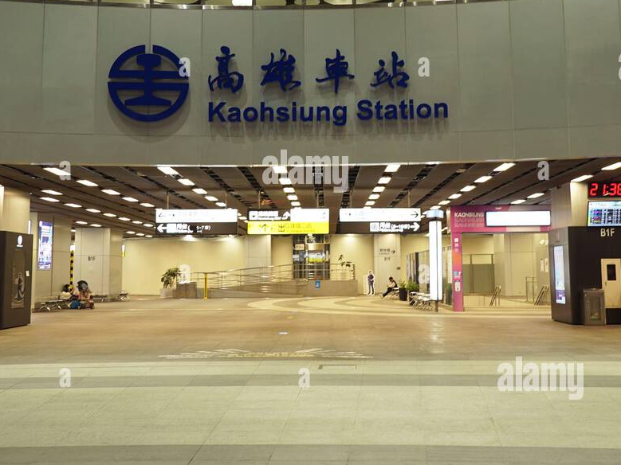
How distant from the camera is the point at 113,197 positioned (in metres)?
21.1

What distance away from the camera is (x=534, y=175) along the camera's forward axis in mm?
16629

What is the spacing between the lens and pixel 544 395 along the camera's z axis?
7521 mm

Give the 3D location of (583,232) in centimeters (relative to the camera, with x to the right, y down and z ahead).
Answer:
(742, -2, 1667)

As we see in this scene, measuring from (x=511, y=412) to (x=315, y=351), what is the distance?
5.42 metres

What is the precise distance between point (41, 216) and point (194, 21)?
15249 millimetres

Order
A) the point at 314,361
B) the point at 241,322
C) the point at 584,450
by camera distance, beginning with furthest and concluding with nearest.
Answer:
the point at 241,322 → the point at 314,361 → the point at 584,450

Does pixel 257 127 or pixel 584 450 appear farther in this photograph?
pixel 257 127

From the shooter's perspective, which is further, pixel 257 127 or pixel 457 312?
pixel 457 312

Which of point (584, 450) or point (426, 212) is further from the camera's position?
point (426, 212)

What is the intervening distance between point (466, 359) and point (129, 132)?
28.6 ft

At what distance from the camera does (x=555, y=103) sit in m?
13.2

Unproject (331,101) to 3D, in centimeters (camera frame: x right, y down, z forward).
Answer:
(47, -300, 1382)

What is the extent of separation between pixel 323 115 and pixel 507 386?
25.4 ft

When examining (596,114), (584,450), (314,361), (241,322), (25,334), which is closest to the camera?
(584,450)

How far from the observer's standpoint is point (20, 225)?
17964 mm

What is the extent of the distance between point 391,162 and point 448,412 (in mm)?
7956

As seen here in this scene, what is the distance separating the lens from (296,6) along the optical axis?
13861mm

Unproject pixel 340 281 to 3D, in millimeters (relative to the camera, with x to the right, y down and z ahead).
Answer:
(1902, 3068, 38516)

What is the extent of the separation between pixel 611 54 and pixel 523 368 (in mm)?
7702

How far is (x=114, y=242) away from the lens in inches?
1343

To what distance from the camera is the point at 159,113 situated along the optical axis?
45.0 feet

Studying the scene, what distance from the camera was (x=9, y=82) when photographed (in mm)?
13289
